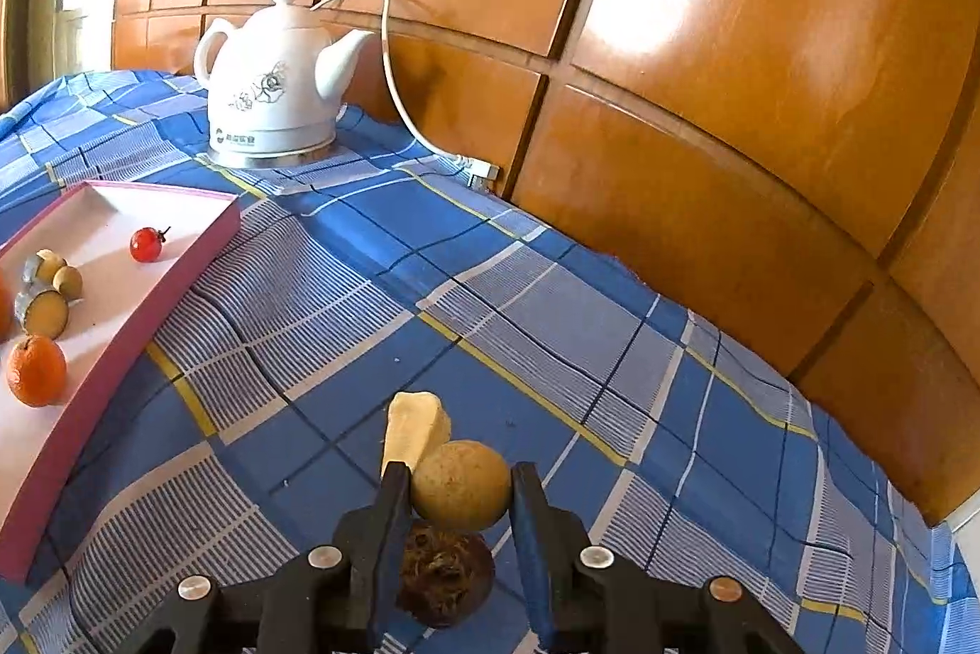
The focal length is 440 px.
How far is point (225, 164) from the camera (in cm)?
38.1
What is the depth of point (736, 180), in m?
0.323
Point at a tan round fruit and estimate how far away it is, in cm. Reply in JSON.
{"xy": [460, 485], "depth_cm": 10.5}
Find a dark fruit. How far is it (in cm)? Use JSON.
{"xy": [443, 572], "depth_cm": 15.8}
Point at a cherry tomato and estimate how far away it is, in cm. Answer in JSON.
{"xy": [145, 243], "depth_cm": 24.1}
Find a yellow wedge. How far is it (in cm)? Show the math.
Location: (414, 430)
Opposite edges: (385, 431), (450, 433)
Size in pixels = sqrt((450 - 385)^2 + (433 - 431)^2) = 65 px
Physical size: about 3.1 cm
Distance from the camera = focal length * physical size / size in pixels = 440 * 3.1 / 65 = 21.0 cm
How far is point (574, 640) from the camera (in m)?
0.064
